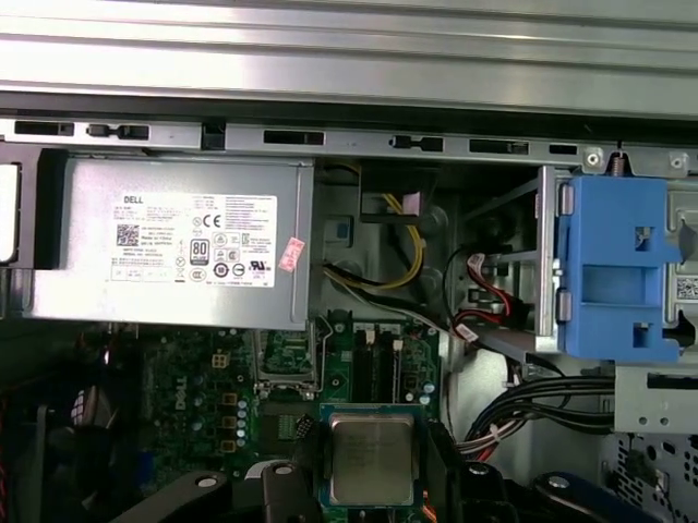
depth from camera for point [292, 286]
Roughly is fine.
Roughly 200 mm from the viewpoint.
Find the distance between point [259, 448] and the camera. Roughly is fine.
Maybe 337 mm.
How far off is point [335, 38] from whoever took this picture? Roughly is fine.
It's 195 mm away.
Is point [352, 73] in excess of 400 mm from the lens? Reply YES or NO.
NO.
